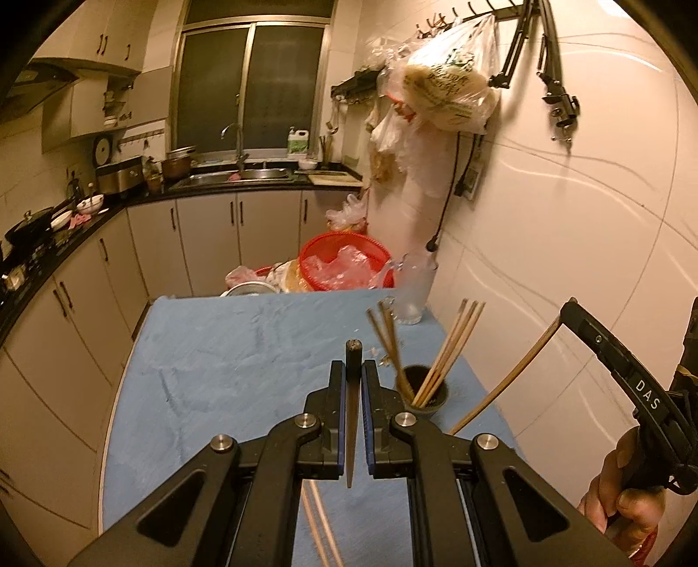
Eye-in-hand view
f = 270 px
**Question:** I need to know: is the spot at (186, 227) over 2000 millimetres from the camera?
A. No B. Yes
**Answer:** A. No

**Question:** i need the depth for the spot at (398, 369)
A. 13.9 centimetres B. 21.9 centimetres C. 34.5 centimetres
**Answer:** C. 34.5 centimetres

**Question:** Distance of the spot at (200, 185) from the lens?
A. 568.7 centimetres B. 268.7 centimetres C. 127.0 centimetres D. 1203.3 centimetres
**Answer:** C. 127.0 centimetres

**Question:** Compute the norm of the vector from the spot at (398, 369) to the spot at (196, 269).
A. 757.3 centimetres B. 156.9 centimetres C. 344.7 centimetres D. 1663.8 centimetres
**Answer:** B. 156.9 centimetres

